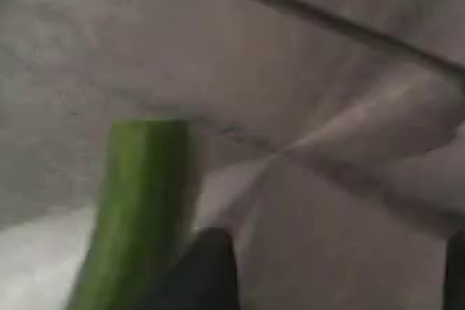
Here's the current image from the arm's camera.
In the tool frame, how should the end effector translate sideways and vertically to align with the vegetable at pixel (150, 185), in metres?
left by 0.059 m and down by 0.030 m
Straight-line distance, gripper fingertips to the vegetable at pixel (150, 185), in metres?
approx. 0.113 m
